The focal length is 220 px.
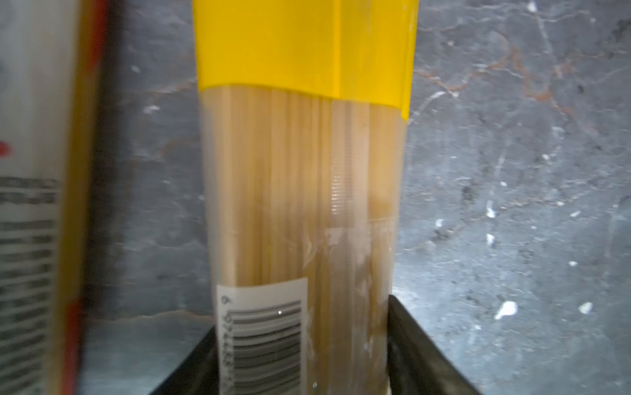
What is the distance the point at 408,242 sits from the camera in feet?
0.347

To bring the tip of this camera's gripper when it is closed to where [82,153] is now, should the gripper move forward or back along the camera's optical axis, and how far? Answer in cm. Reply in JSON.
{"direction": "back", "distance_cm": 2.0}

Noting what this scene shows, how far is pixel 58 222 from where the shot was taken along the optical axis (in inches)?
2.73

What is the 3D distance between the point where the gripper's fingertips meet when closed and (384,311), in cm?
3.4

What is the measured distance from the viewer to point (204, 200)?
0.090 metres

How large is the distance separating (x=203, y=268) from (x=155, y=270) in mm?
18

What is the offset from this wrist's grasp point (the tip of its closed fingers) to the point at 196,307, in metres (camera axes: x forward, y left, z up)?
(-0.001, 0.049, 0.004)

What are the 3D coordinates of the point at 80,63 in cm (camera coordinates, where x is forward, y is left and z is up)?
(7.0, 7.4, 3.6)

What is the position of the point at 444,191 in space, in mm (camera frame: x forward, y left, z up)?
(107, -62, -2)

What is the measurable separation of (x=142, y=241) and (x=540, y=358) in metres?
0.209

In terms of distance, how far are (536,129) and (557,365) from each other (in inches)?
4.92

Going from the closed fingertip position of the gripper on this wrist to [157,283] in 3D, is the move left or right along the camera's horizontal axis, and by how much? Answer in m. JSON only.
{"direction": "left", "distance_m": 0.063}

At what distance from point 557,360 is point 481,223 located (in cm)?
9.3

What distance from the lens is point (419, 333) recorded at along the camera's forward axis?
6.2 cm

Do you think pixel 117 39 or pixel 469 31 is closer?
pixel 117 39

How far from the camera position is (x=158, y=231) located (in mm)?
89

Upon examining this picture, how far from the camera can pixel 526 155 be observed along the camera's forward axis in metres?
0.112

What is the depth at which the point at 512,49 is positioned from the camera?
4.18 inches

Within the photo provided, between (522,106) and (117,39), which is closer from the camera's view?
(117,39)

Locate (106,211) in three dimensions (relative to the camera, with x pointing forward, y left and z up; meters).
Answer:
(0.085, 0.081, -0.009)

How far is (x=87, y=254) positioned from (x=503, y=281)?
19.1 centimetres

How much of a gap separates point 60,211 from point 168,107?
0.046 m

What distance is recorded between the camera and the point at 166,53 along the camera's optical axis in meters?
0.084

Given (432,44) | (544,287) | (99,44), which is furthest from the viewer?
(544,287)

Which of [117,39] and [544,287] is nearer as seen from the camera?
[117,39]

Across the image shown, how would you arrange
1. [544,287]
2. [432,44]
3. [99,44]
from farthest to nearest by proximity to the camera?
[544,287]
[432,44]
[99,44]

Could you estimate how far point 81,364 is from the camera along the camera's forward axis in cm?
8.8
